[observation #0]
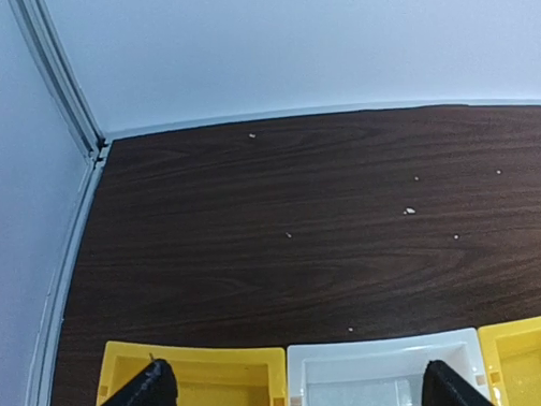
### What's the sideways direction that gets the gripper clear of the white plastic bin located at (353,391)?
left

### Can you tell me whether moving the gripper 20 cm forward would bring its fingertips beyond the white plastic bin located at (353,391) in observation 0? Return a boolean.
true

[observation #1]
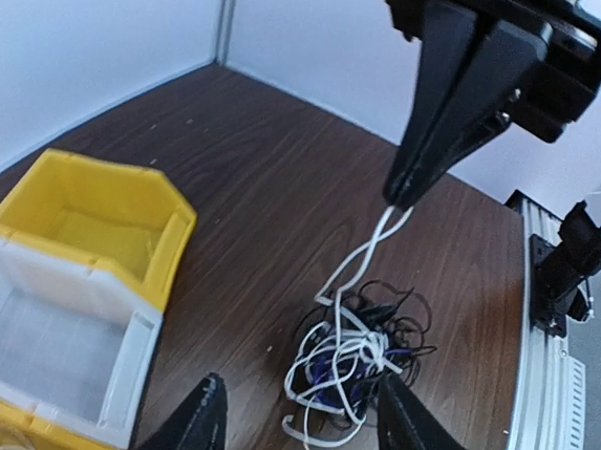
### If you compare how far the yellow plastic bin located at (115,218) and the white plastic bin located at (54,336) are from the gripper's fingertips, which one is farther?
the yellow plastic bin

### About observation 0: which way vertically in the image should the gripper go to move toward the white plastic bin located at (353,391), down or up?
down

